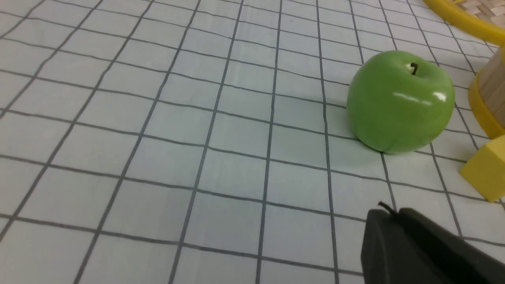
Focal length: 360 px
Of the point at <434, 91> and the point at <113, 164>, the point at <113, 164> is lower.
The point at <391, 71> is 6.8 centimetres above the tabletop.
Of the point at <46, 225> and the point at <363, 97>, the point at <363, 97> is higher.
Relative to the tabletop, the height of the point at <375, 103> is 4.8 centimetres.
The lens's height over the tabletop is 20.2 centimetres.
